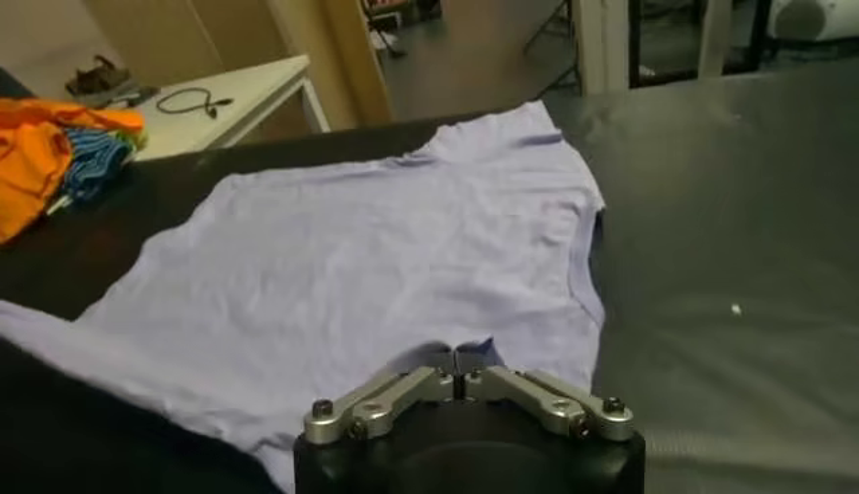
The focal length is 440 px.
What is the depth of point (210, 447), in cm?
33.2
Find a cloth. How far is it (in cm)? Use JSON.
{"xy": [344, 265], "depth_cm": 45.5}
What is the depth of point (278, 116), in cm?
233.3
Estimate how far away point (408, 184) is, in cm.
54.2
